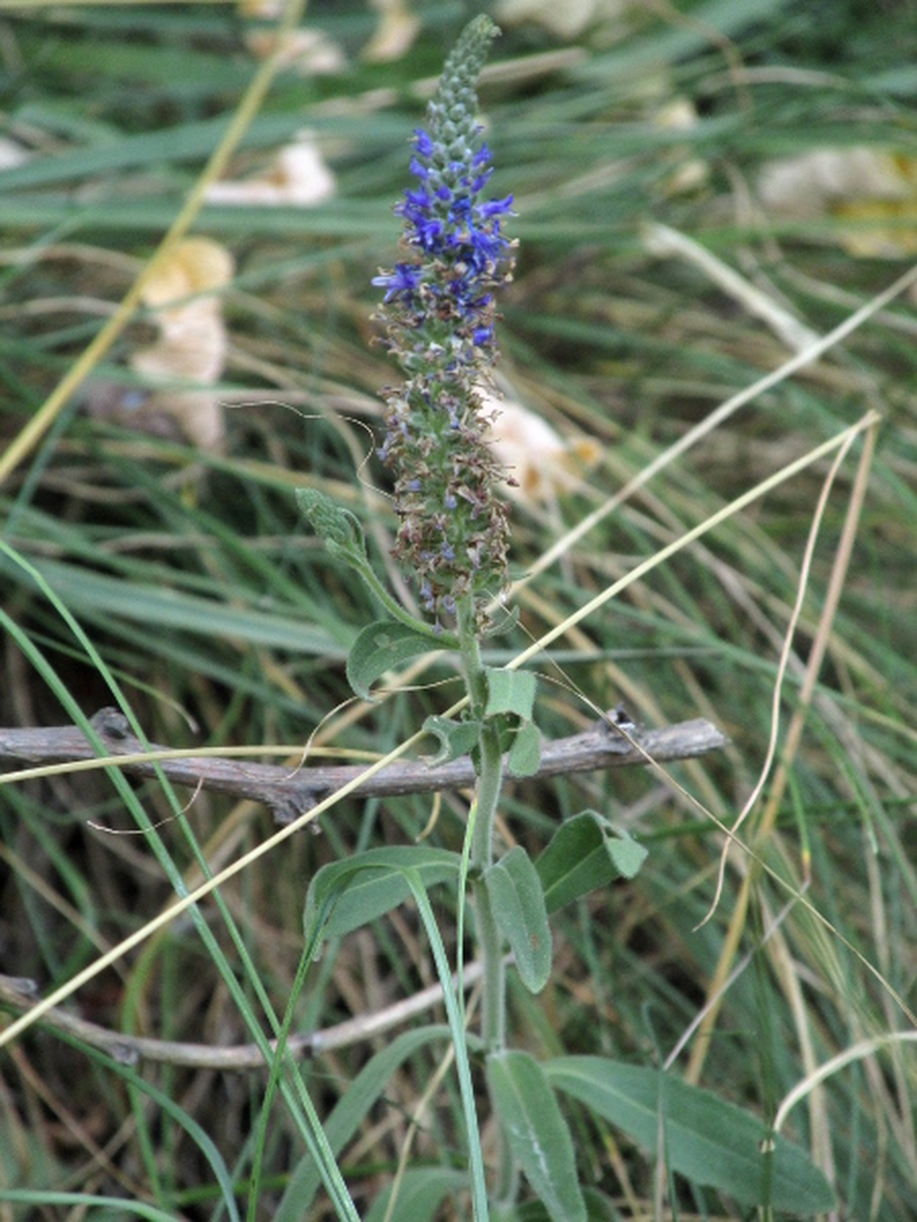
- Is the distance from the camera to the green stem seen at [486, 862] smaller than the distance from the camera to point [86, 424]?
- yes
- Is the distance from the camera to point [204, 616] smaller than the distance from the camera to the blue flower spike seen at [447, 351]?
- no
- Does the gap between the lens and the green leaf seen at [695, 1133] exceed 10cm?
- yes
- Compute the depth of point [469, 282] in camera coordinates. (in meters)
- around 0.268m
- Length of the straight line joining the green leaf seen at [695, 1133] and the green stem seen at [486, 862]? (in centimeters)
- around 5.4cm
